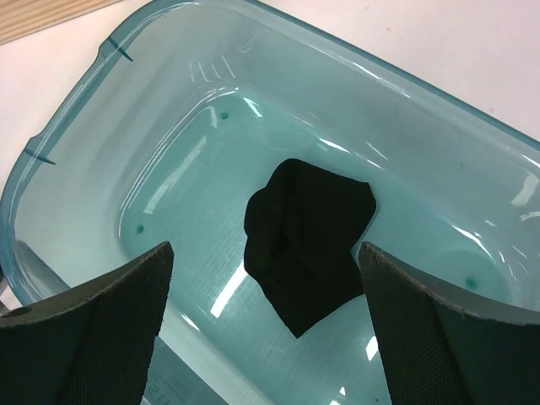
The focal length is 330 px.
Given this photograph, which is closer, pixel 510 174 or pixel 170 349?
pixel 510 174

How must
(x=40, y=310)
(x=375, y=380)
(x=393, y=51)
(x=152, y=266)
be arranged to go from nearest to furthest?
1. (x=40, y=310)
2. (x=152, y=266)
3. (x=375, y=380)
4. (x=393, y=51)

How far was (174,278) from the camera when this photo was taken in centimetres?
27.9

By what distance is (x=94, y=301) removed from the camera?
83mm

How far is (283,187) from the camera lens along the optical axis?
0.826 ft

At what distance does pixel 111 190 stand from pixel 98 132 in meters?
0.059

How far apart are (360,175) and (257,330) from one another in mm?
143

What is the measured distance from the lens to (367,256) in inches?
5.38

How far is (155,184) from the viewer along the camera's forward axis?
30.0 cm

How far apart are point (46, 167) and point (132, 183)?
0.072m

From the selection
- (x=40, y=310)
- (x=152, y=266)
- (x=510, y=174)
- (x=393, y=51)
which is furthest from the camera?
(x=393, y=51)

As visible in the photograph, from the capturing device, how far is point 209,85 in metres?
0.291

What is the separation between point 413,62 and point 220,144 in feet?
0.570

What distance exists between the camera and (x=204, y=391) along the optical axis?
230mm

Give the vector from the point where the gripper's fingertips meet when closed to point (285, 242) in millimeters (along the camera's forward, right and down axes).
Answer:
(99, 15, 9)

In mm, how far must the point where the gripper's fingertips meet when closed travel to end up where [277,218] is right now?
103

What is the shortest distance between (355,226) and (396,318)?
0.141 meters

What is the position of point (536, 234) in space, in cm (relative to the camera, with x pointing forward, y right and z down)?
(19.2, 15.8, 1.9)

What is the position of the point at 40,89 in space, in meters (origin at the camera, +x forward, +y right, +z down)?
(0.359, -0.251, -0.125)

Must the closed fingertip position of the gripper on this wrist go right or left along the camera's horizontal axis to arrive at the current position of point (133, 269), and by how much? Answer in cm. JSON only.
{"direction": "left", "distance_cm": 4.3}

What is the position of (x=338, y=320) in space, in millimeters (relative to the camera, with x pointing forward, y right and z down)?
(241, 51, 85)

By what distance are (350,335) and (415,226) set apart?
0.092m

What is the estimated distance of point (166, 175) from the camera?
30.0cm

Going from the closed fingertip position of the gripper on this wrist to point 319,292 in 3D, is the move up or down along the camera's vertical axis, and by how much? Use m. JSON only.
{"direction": "down", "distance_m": 0.044}

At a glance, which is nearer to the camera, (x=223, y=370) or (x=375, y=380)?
(x=375, y=380)

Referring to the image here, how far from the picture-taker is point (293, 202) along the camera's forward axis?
0.251m

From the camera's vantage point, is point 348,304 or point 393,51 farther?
point 393,51
